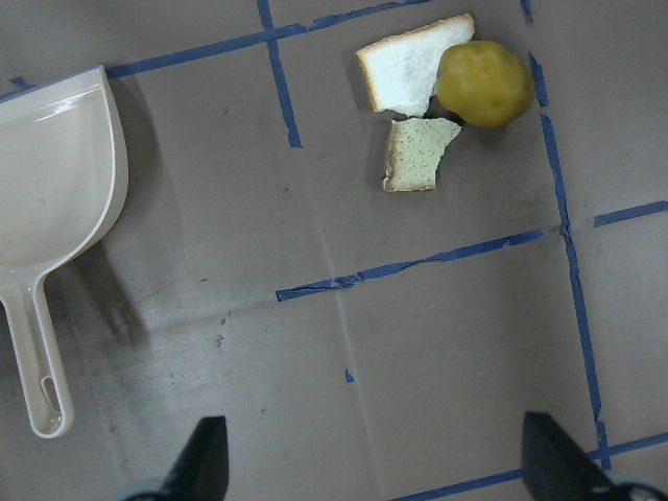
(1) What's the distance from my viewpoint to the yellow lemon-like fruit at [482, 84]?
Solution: Approximately 0.405 m
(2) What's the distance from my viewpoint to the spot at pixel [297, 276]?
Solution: Approximately 0.471 m
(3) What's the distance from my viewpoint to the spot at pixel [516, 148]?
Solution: Approximately 0.464 m
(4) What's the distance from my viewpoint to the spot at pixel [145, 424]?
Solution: Approximately 0.483 m
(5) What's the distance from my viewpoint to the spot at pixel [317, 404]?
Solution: Approximately 0.485 m
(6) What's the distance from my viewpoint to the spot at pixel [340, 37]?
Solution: Approximately 0.448 m
